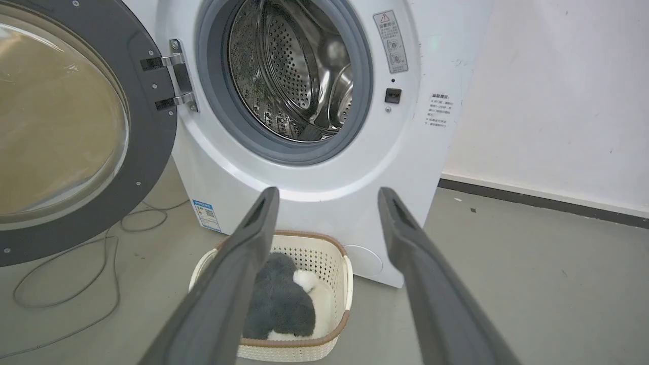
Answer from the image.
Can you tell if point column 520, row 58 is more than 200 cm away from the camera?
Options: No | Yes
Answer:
No
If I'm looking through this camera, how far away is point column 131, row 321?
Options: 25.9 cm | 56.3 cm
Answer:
56.3 cm
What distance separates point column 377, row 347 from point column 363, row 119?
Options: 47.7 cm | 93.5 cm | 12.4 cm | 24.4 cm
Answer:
47.7 cm
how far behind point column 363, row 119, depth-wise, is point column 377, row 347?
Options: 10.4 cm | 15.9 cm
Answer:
10.4 cm
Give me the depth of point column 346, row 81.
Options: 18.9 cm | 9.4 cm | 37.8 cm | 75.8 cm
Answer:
75.8 cm
